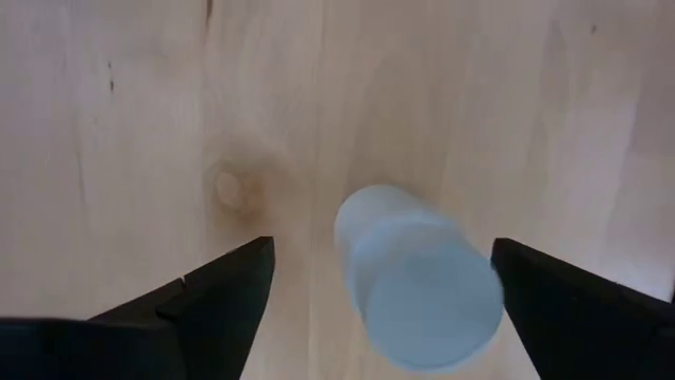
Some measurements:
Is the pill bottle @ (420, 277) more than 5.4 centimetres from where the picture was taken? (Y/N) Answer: Y.
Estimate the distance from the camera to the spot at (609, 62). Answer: 15.9 centimetres.
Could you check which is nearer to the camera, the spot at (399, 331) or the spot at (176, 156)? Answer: The spot at (399, 331).
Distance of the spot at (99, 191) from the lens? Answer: 14.4 centimetres.
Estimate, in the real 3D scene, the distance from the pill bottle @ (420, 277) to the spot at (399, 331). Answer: 1.7 centimetres.
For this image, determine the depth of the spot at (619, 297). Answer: 6.5 centimetres.
